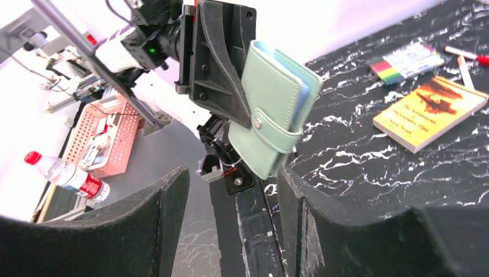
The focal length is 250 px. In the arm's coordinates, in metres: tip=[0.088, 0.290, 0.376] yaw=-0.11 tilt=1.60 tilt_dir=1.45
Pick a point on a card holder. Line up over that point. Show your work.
Card holder: at (281, 83)
Where the gripper would land: below the picture
Gap right in the picture ≈ 0.038 m
Gap up in the picture ≈ 0.068 m
Picture right, in the arm's axes = (cos(yaw), sin(yaw)) = (cos(-0.11), sin(-0.11)) = (0.994, -0.110)
Picture up, in the arm's axes = (-sin(yaw), cos(yaw)) = (0.110, 0.994)
Move = gap right · picture right + gap up · picture up = 0.038 · (0.994, -0.110) + 0.068 · (0.110, 0.994) = (0.045, 0.063) m
Target = tip + move = (0.088, 0.290) + (0.045, 0.063) = (0.133, 0.353) m
Length of the move = √(0.045² + 0.063²) = 0.077 m
Lined up already (within 0.02 m)? 0.077 ≥ 0.02, so no
